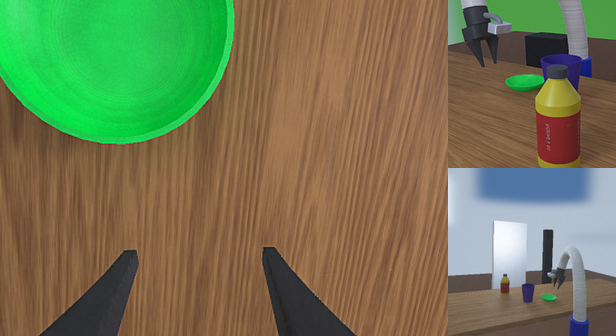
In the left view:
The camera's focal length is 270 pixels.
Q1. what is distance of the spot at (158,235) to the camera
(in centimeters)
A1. approx. 15.7 cm

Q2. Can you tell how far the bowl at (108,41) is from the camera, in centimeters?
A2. approx. 13.5 cm

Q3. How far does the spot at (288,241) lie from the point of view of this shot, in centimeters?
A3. approx. 16.5 cm

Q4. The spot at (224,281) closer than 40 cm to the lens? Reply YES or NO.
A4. YES

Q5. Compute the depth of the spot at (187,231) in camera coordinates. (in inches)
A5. approx. 6.2 in

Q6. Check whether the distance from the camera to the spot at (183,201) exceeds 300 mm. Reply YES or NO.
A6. NO

